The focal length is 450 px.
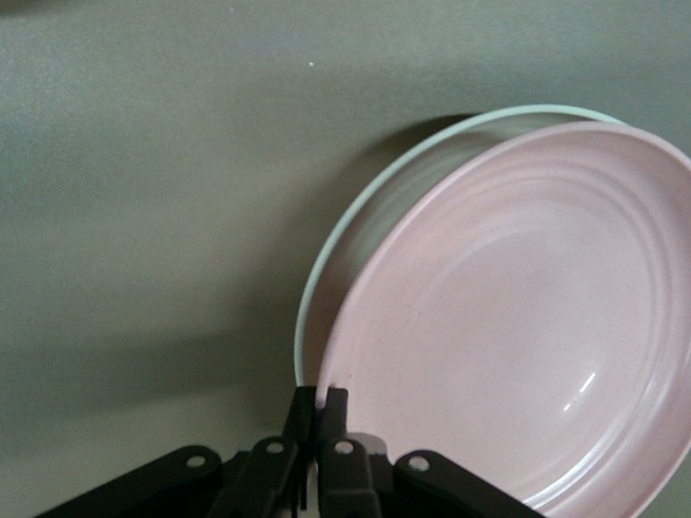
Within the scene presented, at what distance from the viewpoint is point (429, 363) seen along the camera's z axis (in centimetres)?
17.4

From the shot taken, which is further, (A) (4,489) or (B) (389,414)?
(A) (4,489)

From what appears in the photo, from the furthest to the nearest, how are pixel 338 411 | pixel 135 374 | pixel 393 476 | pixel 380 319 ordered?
pixel 135 374, pixel 380 319, pixel 338 411, pixel 393 476

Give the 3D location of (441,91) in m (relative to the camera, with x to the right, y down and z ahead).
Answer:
(0.038, -0.067, 0.180)

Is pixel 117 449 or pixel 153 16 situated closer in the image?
pixel 153 16

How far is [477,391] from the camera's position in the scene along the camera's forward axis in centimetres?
18.2

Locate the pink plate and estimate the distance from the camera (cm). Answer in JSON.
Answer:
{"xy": [531, 326], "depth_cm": 18.4}

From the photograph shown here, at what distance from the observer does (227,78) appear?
163 mm

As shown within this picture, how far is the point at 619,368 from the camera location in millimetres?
199

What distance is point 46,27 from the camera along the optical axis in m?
0.148

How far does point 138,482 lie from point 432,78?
0.542 feet

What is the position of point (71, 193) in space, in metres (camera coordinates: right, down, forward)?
(-0.100, -0.024, 0.165)

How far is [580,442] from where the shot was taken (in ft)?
0.660

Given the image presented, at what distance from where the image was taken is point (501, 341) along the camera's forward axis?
18.3 centimetres

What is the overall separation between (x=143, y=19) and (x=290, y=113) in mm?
57

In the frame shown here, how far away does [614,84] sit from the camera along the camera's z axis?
0.194m

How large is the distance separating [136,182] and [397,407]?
0.429 feet
